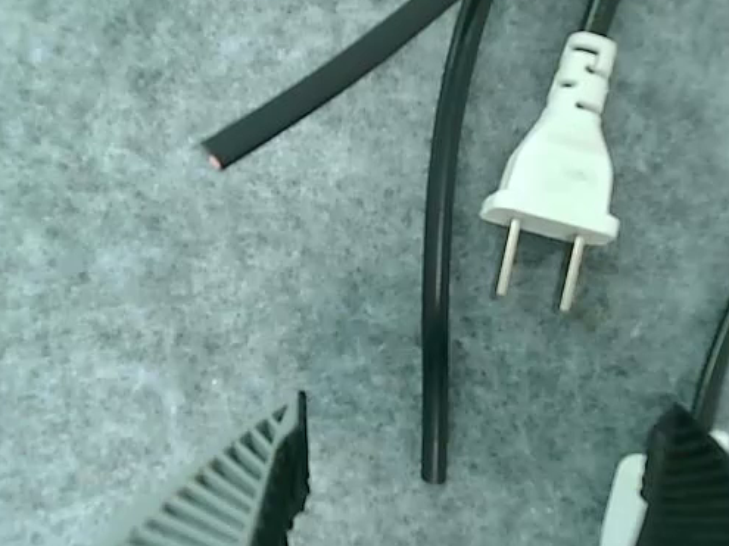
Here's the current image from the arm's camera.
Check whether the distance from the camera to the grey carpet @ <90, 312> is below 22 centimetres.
yes

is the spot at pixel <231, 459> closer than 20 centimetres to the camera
yes

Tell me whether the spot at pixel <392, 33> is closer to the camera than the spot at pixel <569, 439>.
yes

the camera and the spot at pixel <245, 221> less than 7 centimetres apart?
no

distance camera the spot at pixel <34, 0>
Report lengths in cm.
13.0 centimetres

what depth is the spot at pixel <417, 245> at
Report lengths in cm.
13.5 centimetres

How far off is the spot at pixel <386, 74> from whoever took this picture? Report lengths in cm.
13.1 centimetres

